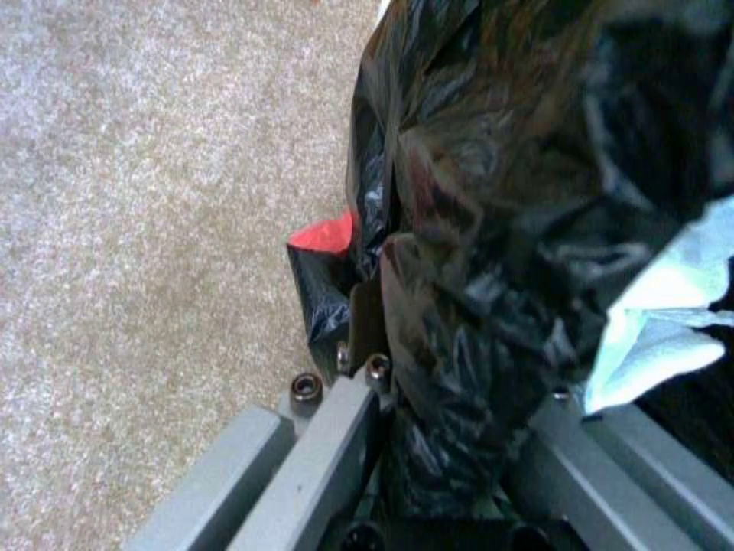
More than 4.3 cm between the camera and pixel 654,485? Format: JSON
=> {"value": true}
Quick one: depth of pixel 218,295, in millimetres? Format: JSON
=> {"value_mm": 281}
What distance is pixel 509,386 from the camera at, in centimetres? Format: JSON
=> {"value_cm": 6.1}
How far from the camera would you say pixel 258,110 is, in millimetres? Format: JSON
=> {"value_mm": 327}
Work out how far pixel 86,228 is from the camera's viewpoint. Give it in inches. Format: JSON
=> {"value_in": 10.8}
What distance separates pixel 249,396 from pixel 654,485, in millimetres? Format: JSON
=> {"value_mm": 245}
